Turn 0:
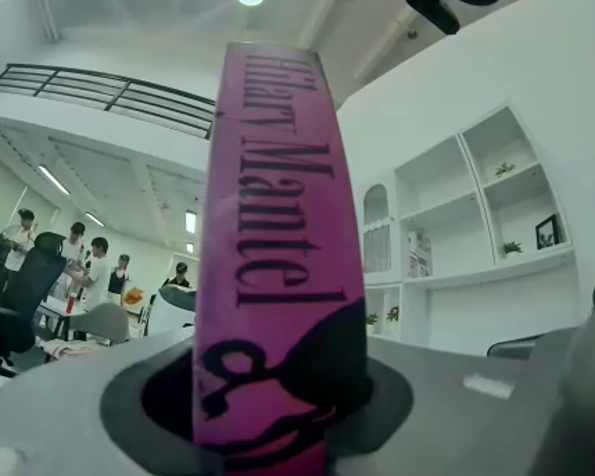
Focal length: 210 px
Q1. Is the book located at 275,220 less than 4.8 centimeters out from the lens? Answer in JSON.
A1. {"result": false}

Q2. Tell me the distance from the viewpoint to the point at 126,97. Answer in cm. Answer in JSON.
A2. {"result_cm": 186}

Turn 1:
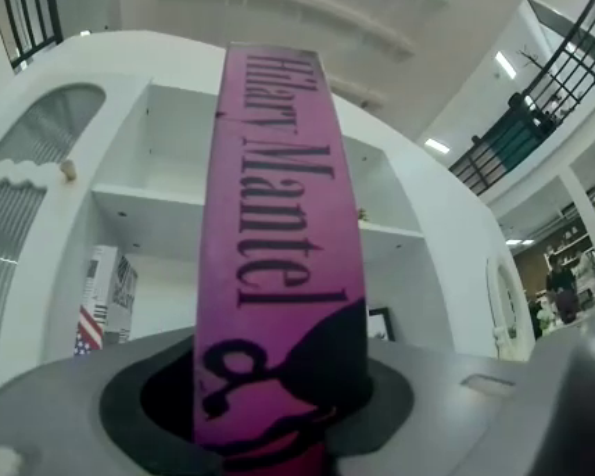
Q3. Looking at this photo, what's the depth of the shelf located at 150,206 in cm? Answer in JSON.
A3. {"result_cm": 24}

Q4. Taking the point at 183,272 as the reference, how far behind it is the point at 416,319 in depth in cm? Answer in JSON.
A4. {"result_cm": 7}

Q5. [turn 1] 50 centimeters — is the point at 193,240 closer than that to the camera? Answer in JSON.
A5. {"result": true}

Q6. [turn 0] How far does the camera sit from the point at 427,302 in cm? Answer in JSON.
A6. {"result_cm": 104}

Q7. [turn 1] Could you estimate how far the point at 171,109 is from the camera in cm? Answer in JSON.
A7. {"result_cm": 38}

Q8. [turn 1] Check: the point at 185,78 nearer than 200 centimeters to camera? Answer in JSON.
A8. {"result": true}

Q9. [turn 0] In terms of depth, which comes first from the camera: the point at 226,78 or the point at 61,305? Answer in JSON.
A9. {"result": "point at 226,78"}

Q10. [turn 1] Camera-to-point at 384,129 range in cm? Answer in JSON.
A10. {"result_cm": 135}

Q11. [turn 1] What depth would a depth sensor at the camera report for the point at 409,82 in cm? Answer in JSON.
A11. {"result_cm": 329}

